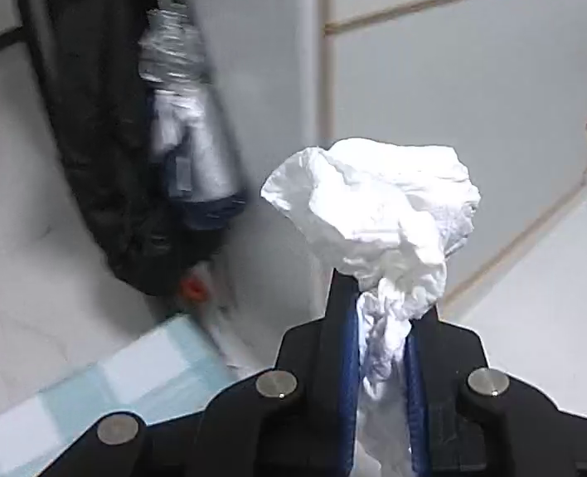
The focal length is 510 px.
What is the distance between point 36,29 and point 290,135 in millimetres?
711

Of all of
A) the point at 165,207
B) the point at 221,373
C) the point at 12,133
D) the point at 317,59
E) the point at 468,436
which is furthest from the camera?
the point at 12,133

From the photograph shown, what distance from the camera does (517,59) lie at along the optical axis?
54.0 centimetres

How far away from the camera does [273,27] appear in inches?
14.37

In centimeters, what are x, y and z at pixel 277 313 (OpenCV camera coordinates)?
(-2.3, 10.4, 69.8)

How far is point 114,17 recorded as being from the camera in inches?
17.12

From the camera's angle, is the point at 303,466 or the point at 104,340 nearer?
the point at 303,466

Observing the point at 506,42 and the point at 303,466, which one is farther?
the point at 506,42

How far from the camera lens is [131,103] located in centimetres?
47.9

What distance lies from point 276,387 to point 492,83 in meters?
0.544

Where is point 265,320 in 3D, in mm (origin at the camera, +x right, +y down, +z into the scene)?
(-43, 123, 761)

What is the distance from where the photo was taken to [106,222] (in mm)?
566

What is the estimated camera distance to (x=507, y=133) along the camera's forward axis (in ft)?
2.075

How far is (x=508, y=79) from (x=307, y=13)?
33.6 cm

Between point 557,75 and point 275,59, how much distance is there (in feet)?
1.560

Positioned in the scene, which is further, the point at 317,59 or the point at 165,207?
the point at 165,207

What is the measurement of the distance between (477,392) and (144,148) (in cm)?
48.7

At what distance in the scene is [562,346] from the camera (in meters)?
0.877

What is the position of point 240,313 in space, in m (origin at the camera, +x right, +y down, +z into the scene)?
(-0.091, 0.127, 0.861)

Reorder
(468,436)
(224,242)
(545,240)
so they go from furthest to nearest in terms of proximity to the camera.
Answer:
(545,240)
(224,242)
(468,436)

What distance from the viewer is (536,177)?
805 mm

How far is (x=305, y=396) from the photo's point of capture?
0.083m

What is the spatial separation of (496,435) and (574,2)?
2.243ft
